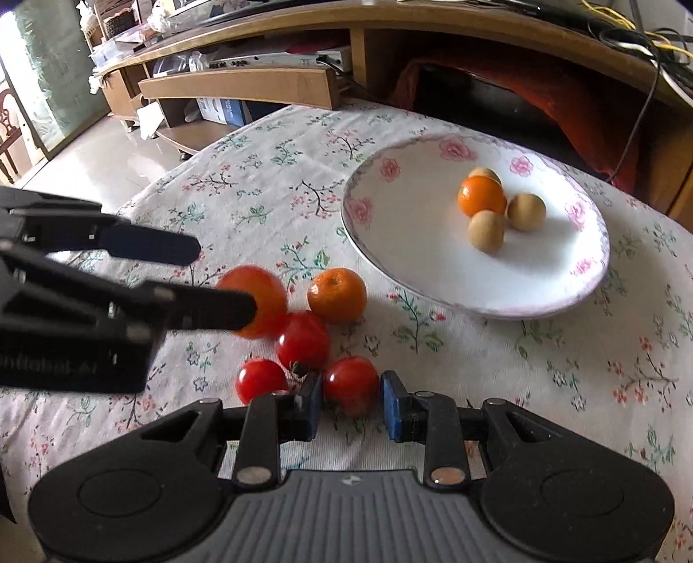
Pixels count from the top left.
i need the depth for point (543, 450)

~55 mm

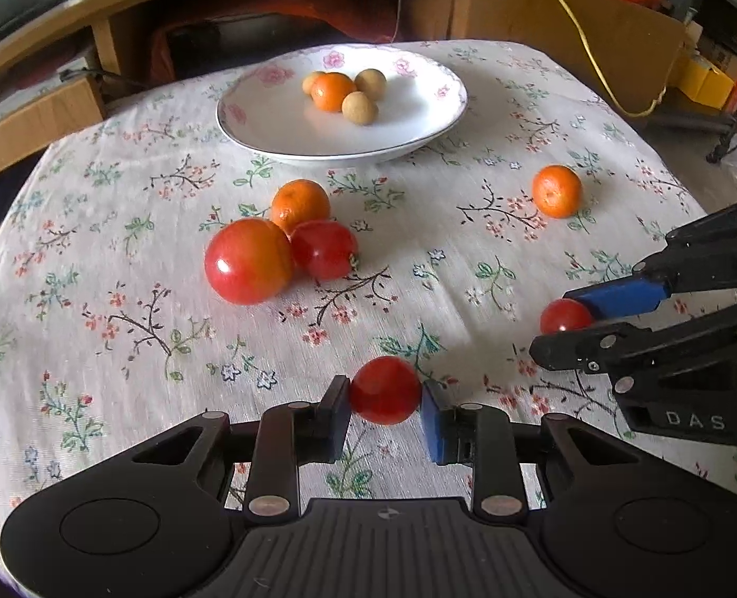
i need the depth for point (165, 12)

~363 mm

